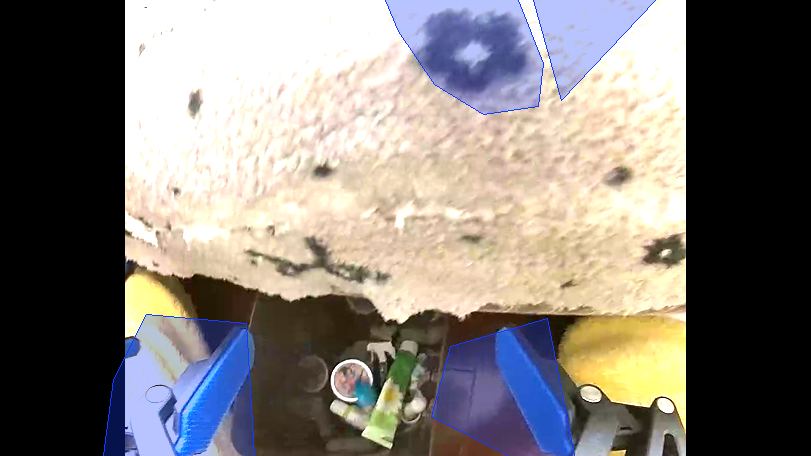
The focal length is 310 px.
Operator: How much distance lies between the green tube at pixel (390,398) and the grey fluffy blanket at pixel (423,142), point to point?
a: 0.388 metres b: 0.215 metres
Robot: a: 0.388 metres
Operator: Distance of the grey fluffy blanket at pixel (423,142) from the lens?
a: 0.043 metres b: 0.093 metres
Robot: b: 0.093 metres
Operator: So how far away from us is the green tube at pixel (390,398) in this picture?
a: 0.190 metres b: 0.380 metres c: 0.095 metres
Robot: b: 0.380 metres
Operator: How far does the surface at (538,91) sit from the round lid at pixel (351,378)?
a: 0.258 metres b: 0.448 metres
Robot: b: 0.448 metres
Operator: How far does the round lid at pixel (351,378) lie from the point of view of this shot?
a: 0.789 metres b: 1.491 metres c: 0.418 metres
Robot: c: 0.418 metres
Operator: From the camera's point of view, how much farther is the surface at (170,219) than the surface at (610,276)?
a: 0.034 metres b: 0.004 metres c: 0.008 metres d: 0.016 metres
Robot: a: 0.034 metres
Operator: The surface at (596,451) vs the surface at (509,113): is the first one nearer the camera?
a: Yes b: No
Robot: a: Yes
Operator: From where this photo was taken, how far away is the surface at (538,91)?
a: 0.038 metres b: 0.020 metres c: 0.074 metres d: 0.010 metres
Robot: c: 0.074 metres
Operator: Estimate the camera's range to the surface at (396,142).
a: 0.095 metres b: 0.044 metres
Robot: a: 0.095 metres
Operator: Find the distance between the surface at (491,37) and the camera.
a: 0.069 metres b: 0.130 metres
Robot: a: 0.069 metres
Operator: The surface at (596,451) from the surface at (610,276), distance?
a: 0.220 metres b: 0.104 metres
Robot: b: 0.104 metres
